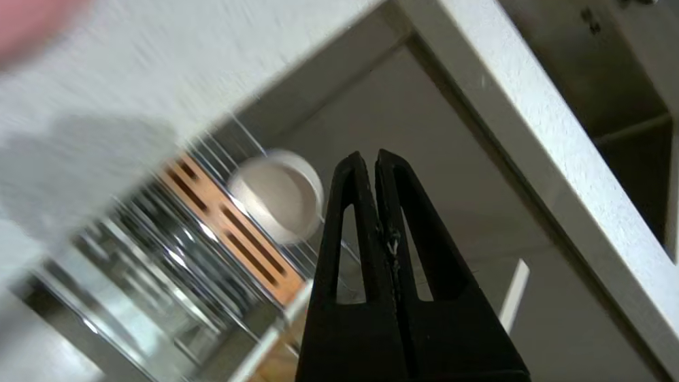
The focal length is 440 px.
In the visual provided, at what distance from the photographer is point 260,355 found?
50.6 centimetres

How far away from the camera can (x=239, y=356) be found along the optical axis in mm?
527

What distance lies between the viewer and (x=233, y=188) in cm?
57.6

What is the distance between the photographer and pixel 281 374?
518mm

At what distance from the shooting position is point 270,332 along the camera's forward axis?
20.63 inches

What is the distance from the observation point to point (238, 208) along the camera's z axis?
0.575 meters

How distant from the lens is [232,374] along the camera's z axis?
50.1 cm

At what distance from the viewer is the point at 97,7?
230mm
